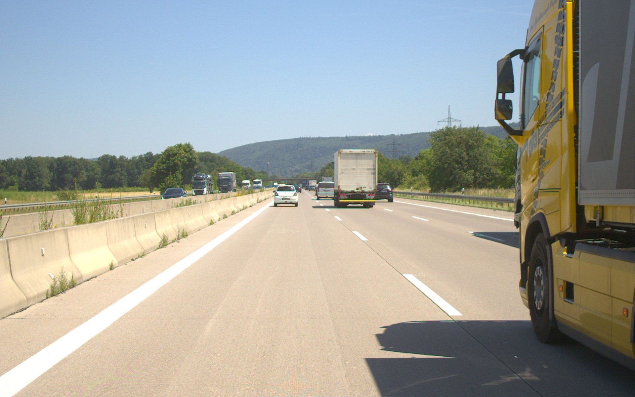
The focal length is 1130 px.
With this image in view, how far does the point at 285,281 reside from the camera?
1748cm

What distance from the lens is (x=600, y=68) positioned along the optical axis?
8.87 meters

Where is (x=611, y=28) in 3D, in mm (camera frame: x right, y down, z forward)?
(2203, -1228, 8450)

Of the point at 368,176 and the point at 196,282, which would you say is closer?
the point at 196,282

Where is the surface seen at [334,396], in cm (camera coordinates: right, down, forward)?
(13, 144, 812)

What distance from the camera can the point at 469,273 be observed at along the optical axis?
63.4ft

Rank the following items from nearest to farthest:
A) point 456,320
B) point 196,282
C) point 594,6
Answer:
point 594,6, point 456,320, point 196,282

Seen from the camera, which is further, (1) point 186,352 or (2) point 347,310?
(2) point 347,310

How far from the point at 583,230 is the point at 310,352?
2688 millimetres

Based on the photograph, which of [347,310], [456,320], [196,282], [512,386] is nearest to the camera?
[512,386]

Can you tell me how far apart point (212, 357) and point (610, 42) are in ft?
14.1

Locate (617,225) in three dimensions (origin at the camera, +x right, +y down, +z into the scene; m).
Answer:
(2.24, 0.23, 8.38)

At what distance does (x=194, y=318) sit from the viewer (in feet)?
42.0

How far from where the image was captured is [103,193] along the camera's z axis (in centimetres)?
2744

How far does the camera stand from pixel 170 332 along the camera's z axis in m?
11.6

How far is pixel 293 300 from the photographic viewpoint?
14725 millimetres

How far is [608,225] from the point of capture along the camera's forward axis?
866cm

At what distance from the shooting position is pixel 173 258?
2275 cm

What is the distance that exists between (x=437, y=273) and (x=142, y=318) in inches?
299

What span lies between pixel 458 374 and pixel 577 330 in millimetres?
1368

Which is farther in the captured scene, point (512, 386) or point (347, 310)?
point (347, 310)

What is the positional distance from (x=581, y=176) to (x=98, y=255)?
1101cm

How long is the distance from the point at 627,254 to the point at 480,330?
3.23 m
